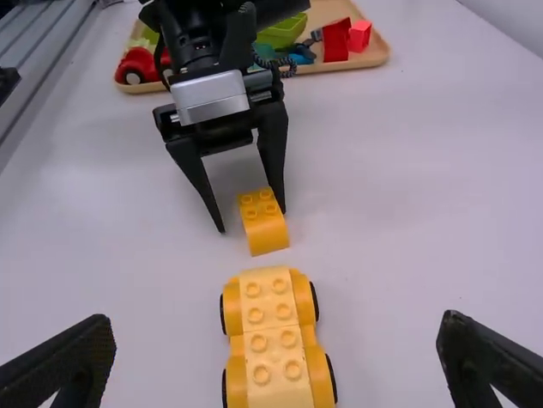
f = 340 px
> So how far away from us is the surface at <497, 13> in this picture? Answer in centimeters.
The estimated depth of the surface at <497, 13> from the camera is 55.3 cm.
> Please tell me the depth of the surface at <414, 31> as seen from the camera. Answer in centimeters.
From where the picture was taken, the surface at <414, 31> is about 52.7 cm away.
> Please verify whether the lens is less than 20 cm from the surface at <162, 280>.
no
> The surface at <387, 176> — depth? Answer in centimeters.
The depth of the surface at <387, 176> is 31.6 cm.
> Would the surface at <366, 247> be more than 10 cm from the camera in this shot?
yes
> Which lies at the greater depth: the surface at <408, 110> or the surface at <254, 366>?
For the surface at <408, 110> versus the surface at <254, 366>, the deeper object is the surface at <408, 110>.
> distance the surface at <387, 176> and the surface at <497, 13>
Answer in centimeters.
Going straight from the surface at <387, 176> to the surface at <497, 13> covers 45.7 cm.
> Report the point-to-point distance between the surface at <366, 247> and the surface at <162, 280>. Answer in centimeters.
The segment joining the surface at <366, 247> and the surface at <162, 280> has a length of 16.0 cm.
